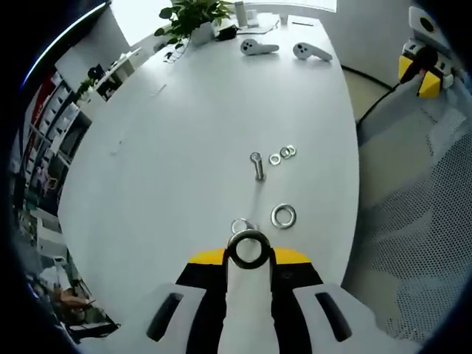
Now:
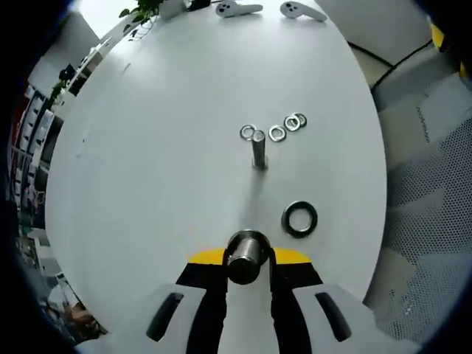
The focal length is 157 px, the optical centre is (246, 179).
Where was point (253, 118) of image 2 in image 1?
[259, 147]
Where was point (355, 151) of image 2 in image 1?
[332, 174]
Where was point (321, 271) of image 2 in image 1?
hidden
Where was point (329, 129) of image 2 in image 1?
[313, 158]
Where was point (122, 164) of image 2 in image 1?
[157, 167]
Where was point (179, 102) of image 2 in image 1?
[208, 128]
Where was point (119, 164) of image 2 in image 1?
[154, 167]
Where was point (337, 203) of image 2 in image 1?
[313, 210]
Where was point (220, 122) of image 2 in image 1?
[236, 148]
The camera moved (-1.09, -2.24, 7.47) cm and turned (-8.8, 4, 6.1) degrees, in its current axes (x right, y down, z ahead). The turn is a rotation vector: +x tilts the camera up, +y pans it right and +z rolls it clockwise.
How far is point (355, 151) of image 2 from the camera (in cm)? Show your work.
Match in image 1: (332, 174)
Lens distortion: too large to triangulate
Depth by eye ≈ 15.1 cm
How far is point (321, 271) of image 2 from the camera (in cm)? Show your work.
Match in image 1: hidden, so can't triangulate
Depth by eye ≈ 13.0 cm
